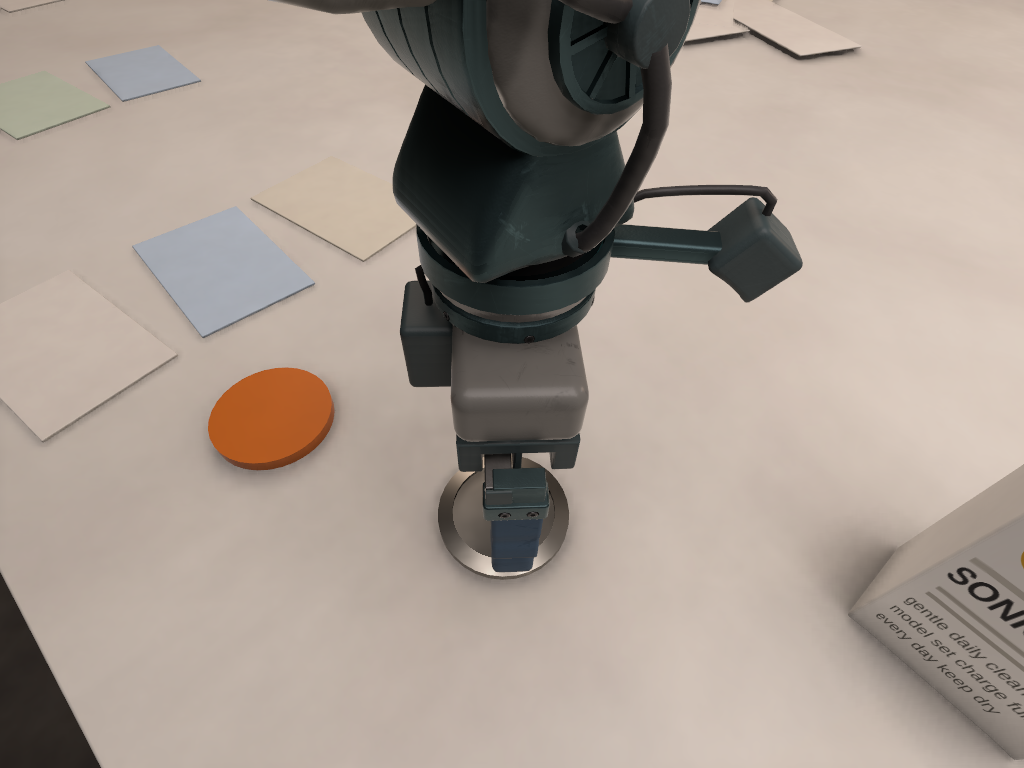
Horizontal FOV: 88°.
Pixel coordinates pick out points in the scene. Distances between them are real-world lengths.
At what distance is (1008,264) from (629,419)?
1.571ft

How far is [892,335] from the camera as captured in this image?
49.2 centimetres

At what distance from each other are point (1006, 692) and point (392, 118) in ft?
2.661

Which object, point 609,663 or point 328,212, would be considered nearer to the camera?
point 609,663

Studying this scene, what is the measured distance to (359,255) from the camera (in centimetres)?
54.0

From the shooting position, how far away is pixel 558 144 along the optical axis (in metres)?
0.133

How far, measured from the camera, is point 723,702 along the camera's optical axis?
30.3 centimetres

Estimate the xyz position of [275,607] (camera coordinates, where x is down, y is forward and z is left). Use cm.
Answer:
(13.7, 32.8, 14.5)

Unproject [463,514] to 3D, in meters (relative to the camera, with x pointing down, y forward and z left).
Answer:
(0.089, 0.364, 0.033)

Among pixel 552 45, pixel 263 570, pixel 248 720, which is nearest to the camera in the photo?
pixel 552 45

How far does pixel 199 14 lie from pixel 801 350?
114.9 cm

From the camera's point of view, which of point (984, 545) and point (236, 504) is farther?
point (236, 504)

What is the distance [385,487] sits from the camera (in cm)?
38.2

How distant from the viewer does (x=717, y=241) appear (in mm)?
189

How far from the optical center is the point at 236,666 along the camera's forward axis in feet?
1.009

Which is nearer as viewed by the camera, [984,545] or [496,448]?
[496,448]

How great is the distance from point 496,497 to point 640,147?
0.127 meters

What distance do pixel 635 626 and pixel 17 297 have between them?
598mm

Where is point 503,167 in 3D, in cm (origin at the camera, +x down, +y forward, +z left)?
(-5.7, 14.0, 0.2)

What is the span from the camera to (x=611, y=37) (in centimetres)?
11.0

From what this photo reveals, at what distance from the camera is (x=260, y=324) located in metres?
0.480

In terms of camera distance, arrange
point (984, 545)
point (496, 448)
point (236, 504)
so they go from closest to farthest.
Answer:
point (496, 448) < point (984, 545) < point (236, 504)

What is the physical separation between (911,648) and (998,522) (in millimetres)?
114
